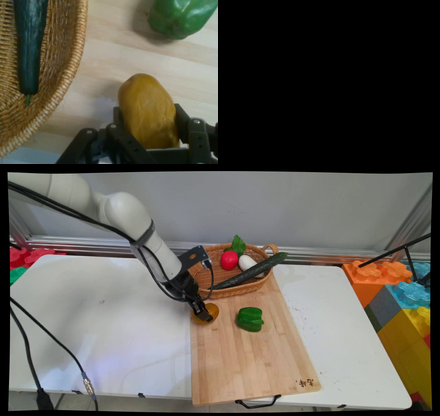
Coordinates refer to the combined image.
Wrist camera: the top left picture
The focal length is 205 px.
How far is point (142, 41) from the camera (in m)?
0.258
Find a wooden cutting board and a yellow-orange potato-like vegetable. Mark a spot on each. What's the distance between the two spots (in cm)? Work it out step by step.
Wooden cutting board: pixel (129, 65), depth ≈ 25.3 cm
Yellow-orange potato-like vegetable: pixel (148, 108), depth ≈ 15.8 cm
Offset across the image ≈ 4.1 cm
Depth offset = 25.3 - 15.8 = 9.5 cm
Total distance = √(offset across the image² + depth offset²) = √(4.1² + 9.5²) = 10.3 cm
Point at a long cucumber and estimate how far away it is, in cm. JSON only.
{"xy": [30, 44], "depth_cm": 21.8}
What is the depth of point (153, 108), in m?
0.158
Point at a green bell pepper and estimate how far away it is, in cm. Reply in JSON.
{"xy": [179, 15], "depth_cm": 21.8}
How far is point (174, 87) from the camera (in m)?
0.256
